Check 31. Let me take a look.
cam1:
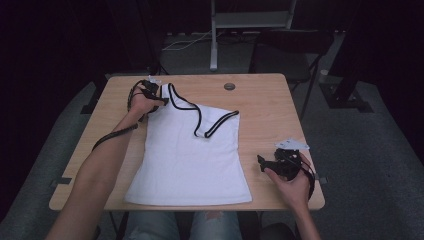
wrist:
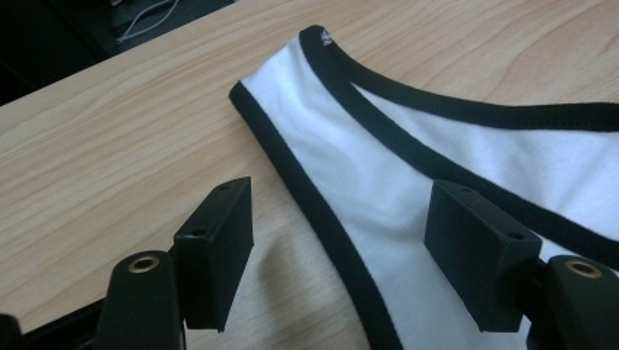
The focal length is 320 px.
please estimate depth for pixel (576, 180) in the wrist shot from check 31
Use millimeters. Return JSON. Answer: {"value_mm": 108}
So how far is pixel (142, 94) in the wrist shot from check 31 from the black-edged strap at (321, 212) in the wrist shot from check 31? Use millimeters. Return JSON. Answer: {"value_mm": 120}
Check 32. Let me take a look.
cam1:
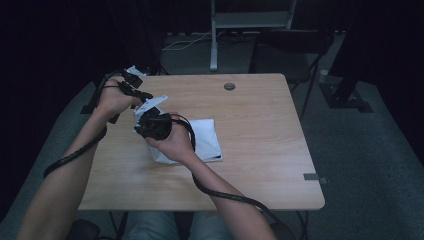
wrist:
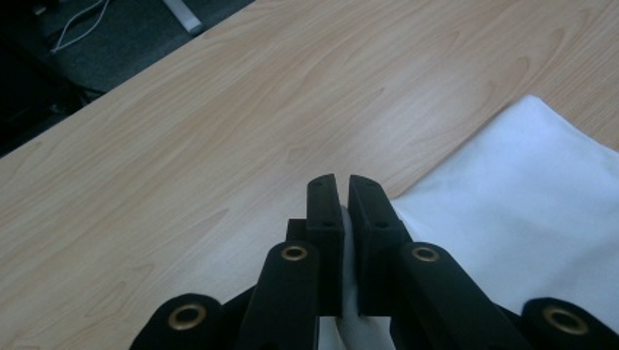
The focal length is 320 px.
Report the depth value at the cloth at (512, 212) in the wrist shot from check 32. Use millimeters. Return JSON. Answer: {"value_mm": 230}
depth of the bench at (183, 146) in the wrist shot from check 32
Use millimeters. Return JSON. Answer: {"value_mm": 294}
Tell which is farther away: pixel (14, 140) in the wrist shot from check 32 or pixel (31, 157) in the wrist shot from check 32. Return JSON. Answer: {"value": "pixel (14, 140) in the wrist shot from check 32"}
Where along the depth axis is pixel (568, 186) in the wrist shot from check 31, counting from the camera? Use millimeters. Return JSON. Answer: {"value_mm": 108}
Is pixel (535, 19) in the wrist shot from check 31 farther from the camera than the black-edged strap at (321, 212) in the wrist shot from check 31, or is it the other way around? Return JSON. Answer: {"value": "pixel (535, 19) in the wrist shot from check 31"}
